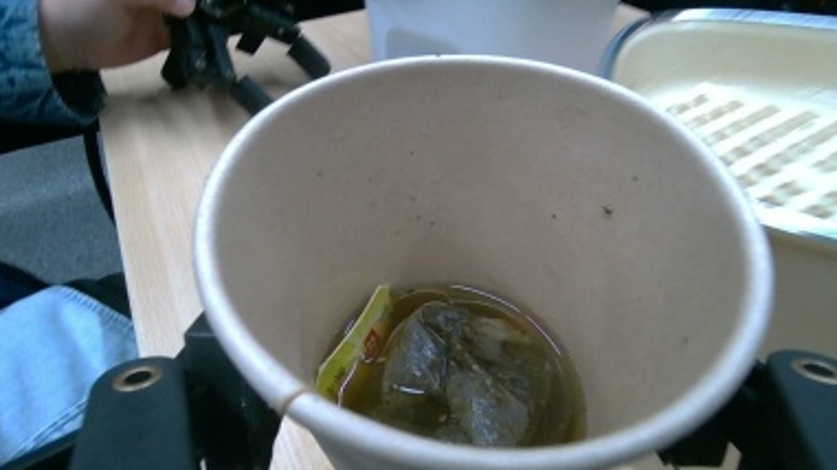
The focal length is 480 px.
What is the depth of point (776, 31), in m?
0.187
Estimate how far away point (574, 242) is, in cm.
11.1
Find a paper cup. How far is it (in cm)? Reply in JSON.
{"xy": [490, 249], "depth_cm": 13.9}
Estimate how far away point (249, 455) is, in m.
0.072
